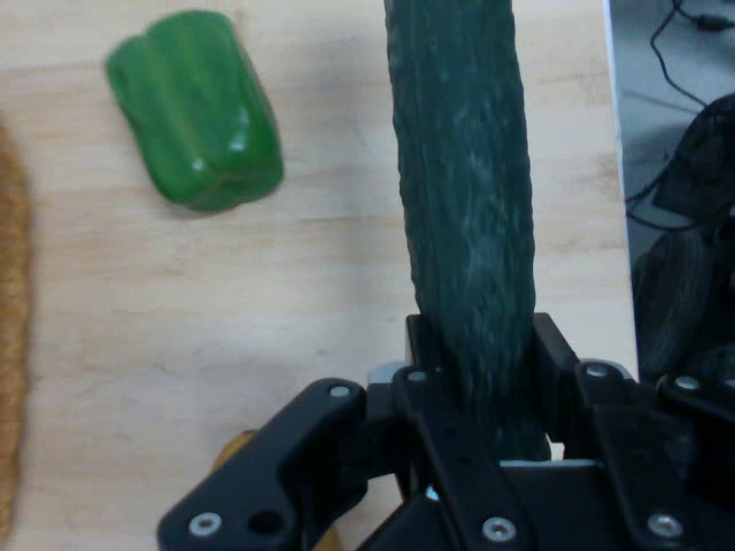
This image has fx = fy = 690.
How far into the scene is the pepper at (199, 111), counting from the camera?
11.6 inches
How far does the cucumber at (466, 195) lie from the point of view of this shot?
6.8 inches
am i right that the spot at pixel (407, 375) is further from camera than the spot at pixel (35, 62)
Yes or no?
no
